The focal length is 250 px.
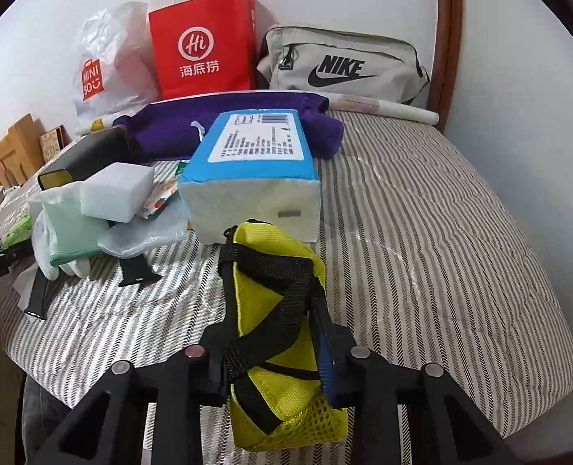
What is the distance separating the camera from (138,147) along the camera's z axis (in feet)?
0.913

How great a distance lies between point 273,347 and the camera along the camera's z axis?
89 mm

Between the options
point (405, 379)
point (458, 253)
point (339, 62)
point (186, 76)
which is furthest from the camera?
point (186, 76)

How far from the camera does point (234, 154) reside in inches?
6.30

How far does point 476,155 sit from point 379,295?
1.733 ft

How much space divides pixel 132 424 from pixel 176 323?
9.6 centimetres

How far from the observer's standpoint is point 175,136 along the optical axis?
0.274 meters

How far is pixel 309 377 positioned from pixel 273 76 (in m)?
0.538

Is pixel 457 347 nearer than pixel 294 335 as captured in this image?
No

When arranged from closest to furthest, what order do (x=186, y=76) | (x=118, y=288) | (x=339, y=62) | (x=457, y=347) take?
(x=457, y=347)
(x=118, y=288)
(x=339, y=62)
(x=186, y=76)

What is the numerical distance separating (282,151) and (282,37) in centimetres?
43.8

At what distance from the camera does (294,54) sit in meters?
0.418

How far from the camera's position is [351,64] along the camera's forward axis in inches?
15.98

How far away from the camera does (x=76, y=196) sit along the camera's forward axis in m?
0.156

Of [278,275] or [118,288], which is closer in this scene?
[278,275]

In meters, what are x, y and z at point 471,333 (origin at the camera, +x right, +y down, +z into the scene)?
(0.129, 0.068, 0.126)

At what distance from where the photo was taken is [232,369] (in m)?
0.079

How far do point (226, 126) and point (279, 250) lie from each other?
0.462ft

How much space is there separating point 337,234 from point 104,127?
2.001 ft

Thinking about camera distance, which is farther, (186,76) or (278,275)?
(186,76)

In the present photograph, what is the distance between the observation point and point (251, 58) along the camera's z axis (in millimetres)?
457

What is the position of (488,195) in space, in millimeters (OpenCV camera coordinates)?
(276, -53, 254)

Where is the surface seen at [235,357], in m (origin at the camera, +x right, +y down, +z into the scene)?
(-0.019, 0.046, 0.083)
